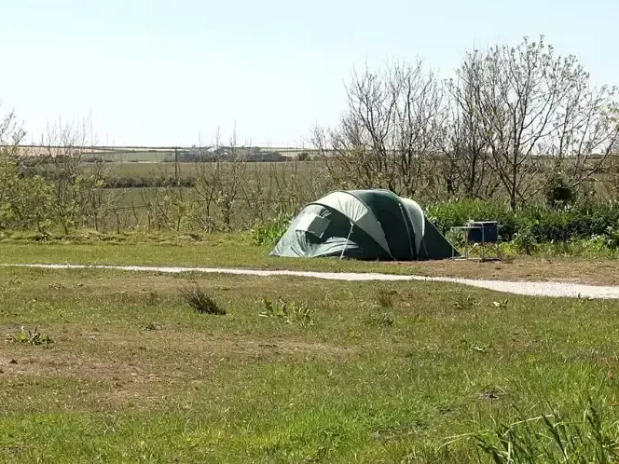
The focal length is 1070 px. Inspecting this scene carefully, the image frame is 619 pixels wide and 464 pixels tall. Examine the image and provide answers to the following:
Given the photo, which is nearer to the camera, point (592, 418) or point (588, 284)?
point (592, 418)

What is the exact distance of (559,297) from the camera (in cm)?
1935

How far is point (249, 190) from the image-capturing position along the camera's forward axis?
2034 inches

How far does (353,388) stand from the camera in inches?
435

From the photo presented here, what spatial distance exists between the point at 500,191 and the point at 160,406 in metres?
35.7

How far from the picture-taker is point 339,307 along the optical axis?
1800 centimetres

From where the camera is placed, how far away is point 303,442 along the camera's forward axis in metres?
8.58

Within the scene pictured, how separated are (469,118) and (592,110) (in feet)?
15.3

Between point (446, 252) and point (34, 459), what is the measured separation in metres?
23.3

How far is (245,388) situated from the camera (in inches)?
437

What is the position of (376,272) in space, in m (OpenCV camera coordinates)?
(1.57, 0.96, 25.34)

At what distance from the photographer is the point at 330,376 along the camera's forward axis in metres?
11.8

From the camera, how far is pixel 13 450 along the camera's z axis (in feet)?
27.4

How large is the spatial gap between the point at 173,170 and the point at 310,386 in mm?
50586

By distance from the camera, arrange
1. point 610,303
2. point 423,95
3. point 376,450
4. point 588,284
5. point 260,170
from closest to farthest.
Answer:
point 376,450, point 610,303, point 588,284, point 423,95, point 260,170

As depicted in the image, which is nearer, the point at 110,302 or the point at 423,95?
the point at 110,302

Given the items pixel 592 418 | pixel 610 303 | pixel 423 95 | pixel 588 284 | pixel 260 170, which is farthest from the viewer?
pixel 260 170

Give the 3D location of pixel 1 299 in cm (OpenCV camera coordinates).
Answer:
(-530, 116, 1836)

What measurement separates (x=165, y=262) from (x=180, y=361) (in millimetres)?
15253

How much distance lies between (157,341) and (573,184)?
30389mm

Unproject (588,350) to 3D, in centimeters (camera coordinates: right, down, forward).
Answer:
(333, 142, 1289)

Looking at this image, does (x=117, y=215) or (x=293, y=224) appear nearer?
(x=293, y=224)

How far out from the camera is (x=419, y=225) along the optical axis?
30.2m
